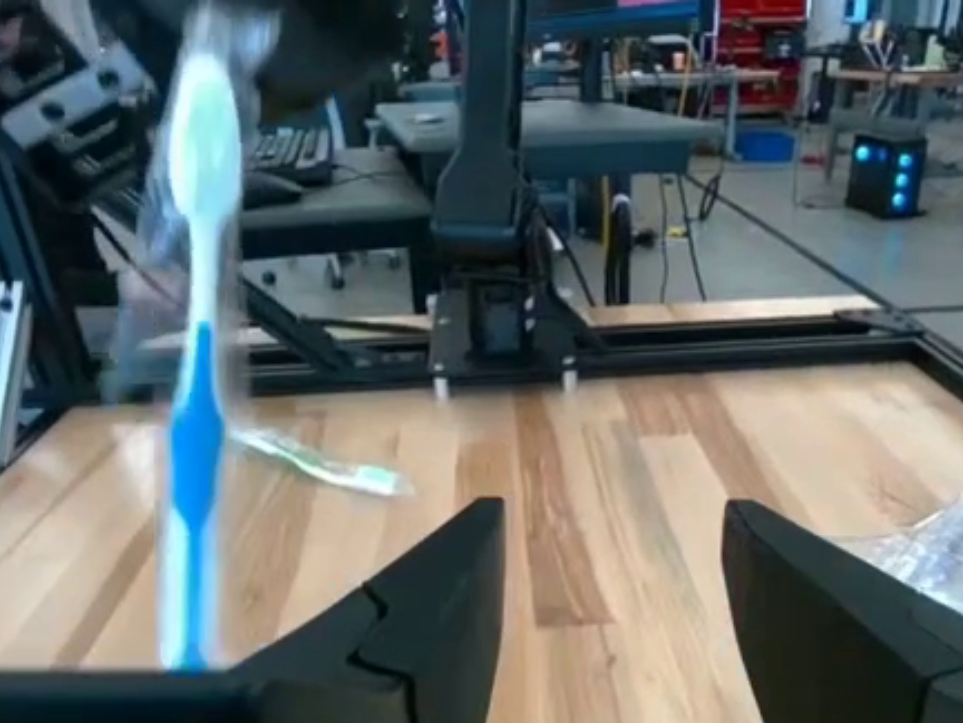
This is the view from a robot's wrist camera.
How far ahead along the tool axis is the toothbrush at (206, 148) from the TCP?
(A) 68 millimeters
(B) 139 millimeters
(A) 68 millimeters
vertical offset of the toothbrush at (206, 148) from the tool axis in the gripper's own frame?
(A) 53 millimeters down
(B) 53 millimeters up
(B) 53 millimeters up
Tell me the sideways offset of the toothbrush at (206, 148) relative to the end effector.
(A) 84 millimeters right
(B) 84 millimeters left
(B) 84 millimeters left
